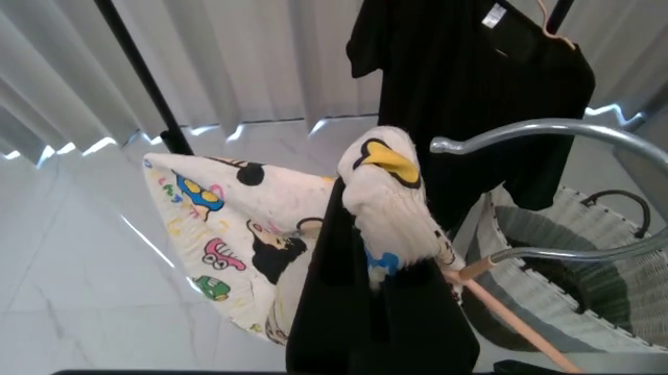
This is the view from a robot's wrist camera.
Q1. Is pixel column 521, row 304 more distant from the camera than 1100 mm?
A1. no

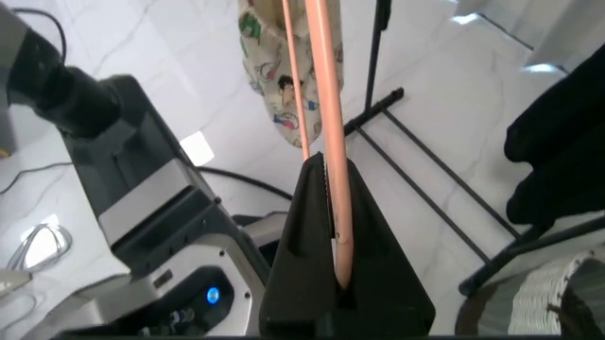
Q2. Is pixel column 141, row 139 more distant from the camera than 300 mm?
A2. yes

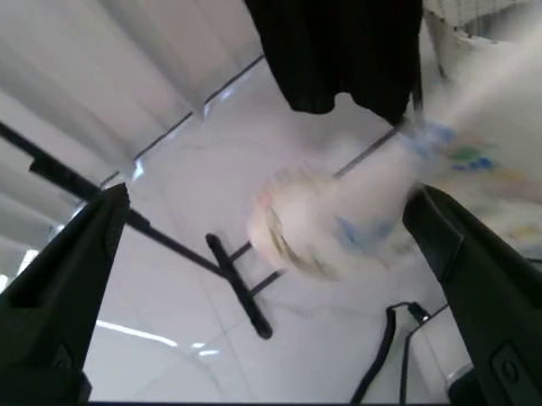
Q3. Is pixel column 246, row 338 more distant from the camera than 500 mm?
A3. yes

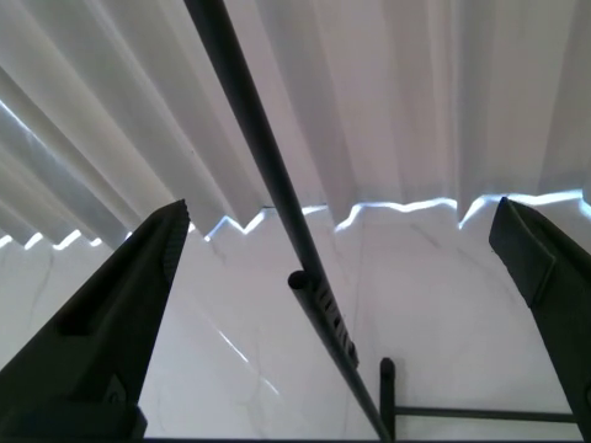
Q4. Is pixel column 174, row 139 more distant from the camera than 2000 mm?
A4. no

